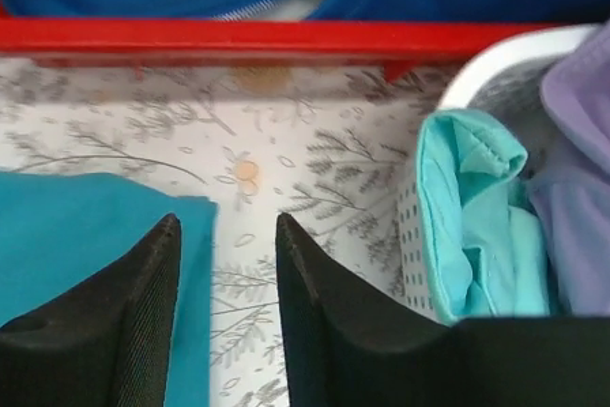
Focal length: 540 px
Does the white perforated basket located at <499, 83> lie closer than 8 centimeters to the tips of the claw?
Answer: no
